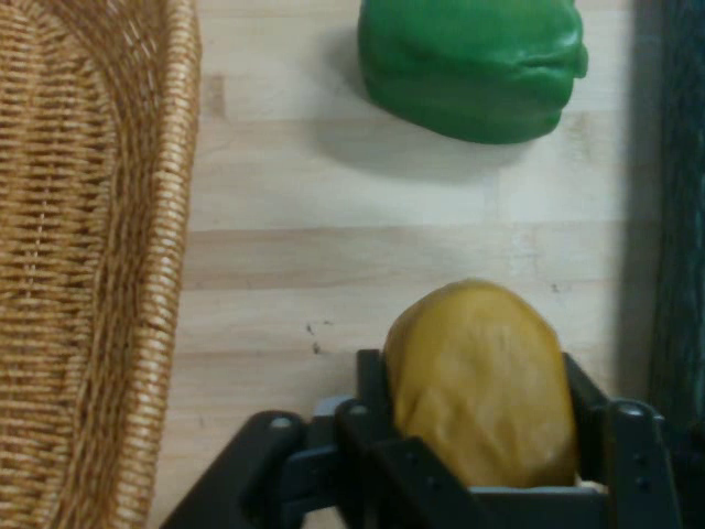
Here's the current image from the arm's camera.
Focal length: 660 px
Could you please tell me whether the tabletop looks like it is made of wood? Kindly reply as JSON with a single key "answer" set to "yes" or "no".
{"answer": "yes"}
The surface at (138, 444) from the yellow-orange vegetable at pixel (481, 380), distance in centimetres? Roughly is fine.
roughly 9 cm
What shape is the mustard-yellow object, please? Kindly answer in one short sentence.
It is rounded, a bit like an egg.
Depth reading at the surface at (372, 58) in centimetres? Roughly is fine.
Around 24 cm.
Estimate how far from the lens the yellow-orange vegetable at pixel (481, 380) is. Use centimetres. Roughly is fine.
Roughly 15 cm.
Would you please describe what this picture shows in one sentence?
A black gripper holds a rounded mustard-yellow object above a pale wooden surface, with a green bell pepper at the top, a woven wicker basket on the left and something dark green along the right edge.
